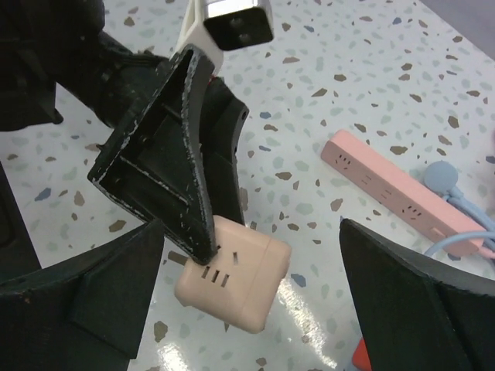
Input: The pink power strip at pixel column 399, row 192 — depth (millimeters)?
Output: 342
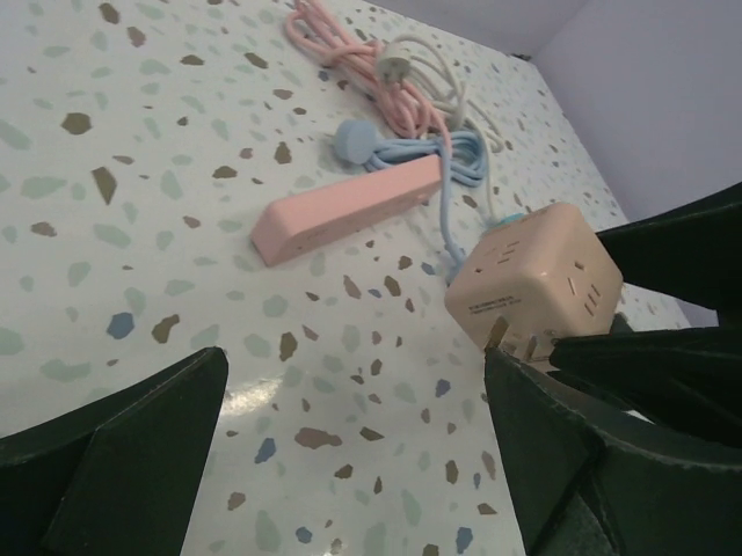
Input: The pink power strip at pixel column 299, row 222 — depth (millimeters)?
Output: 283
